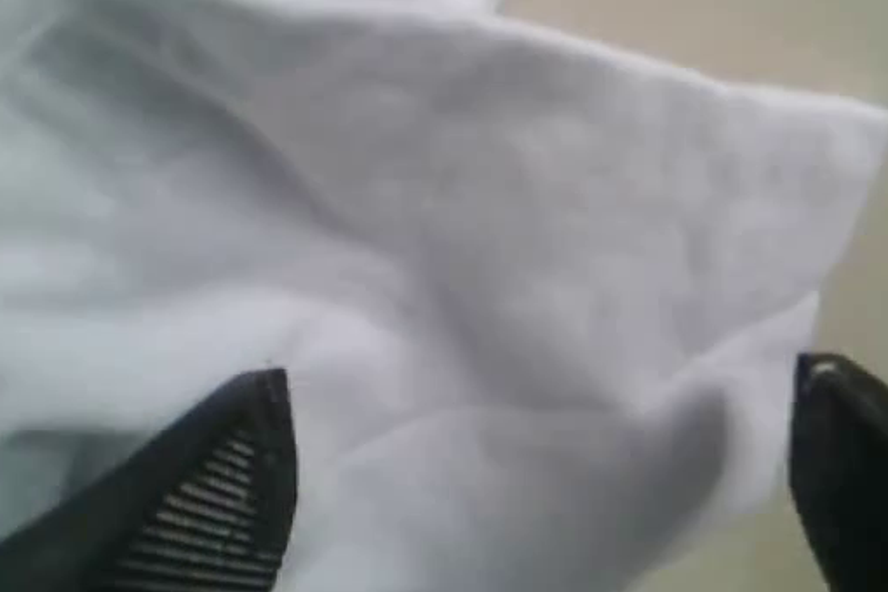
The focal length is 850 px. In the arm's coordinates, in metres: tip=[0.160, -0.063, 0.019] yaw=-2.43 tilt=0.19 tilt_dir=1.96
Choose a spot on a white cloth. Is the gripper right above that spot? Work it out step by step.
White cloth: at (530, 256)
Going straight down, the gripper lands at: (550, 297)
Offset right in the picture ≈ -0.004 m
Offset up in the picture ≈ 0.007 m
Picture right, in the arm's axes = (cos(yaw), sin(yaw)) = (cos(-2.43), sin(-2.43)) = (-0.757, -0.653)
Picture up, in the arm's axes = (-sin(yaw), cos(yaw)) = (0.653, -0.757)
Move = offset right * picture right + offset up * picture up = -0.004 * (-0.757, -0.653) + 0.007 * (0.653, -0.757) = (0.008, -0.003) m
New position = tip + move = (0.160, -0.063) + (0.008, -0.003) = (0.168, -0.066) m
Length of the move = sqrt(0.008^2 + (-0.003)^2) = 0.009 m
Lined up (within 0.02 m)? 0.009 < 0.02, so yes
